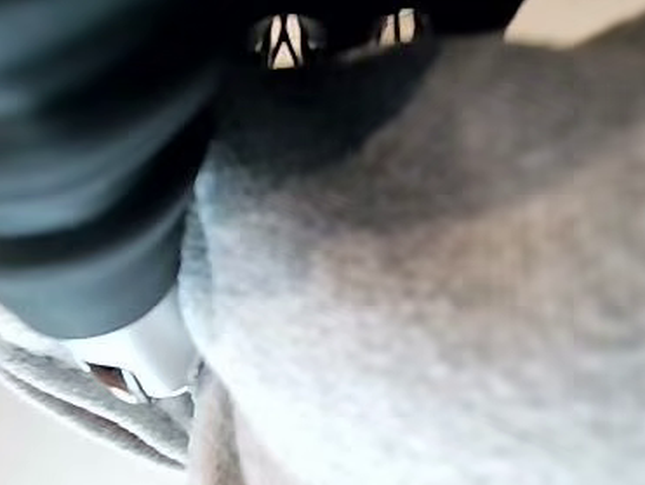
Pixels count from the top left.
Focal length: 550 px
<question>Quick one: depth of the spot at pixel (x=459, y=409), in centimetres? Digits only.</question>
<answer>6.9</answer>
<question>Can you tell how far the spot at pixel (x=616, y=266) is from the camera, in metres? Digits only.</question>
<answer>0.065</answer>
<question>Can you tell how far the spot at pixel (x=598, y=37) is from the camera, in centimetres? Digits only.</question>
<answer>7.5</answer>
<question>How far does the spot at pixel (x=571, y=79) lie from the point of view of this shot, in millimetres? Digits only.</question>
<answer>69</answer>
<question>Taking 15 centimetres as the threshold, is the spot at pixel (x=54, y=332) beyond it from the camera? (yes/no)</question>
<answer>No.</answer>
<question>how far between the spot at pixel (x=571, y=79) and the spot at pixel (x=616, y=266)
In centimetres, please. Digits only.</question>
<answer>2.1</answer>
